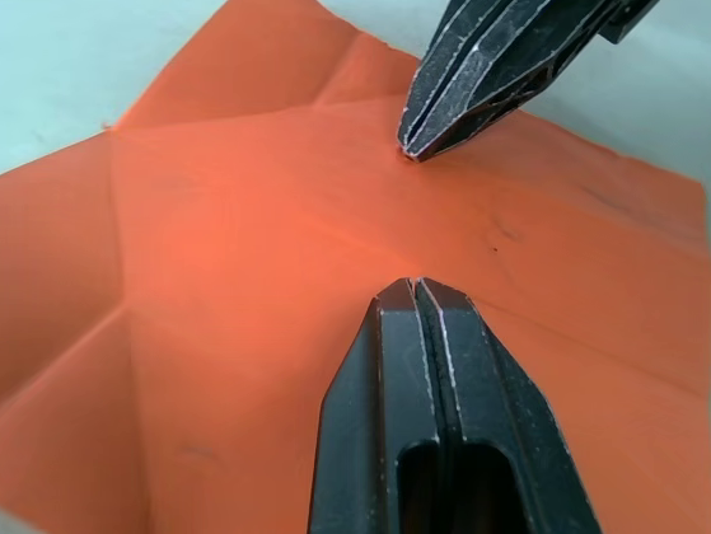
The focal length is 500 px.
the spot at pixel x=461, y=332 or the spot at pixel x=377, y=104 nearer camera: The spot at pixel x=461, y=332.
distance between the spot at pixel x=486, y=261 and the spot at pixel x=153, y=207: 3 in.
sensor-to-spot at pixel x=393, y=228 distance: 4 in.
the spot at pixel x=143, y=397 vs the spot at pixel x=153, y=207 nearer: The spot at pixel x=143, y=397.
depth to the spot at pixel x=486, y=261: 4 in.
distance from the spot at pixel x=143, y=397 to the spot at pixel x=461, y=332: 2 in.
the spot at pixel x=146, y=235 range from camera: 4 in.
